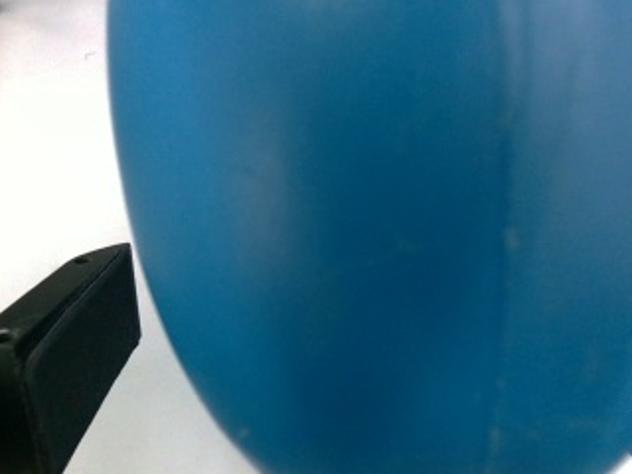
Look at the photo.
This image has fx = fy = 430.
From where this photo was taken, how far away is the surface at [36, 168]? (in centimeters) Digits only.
21.9
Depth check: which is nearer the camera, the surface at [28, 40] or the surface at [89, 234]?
surface at [89, 234]
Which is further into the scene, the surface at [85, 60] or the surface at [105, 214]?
surface at [85, 60]
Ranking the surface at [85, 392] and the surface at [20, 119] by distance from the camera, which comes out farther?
surface at [20, 119]
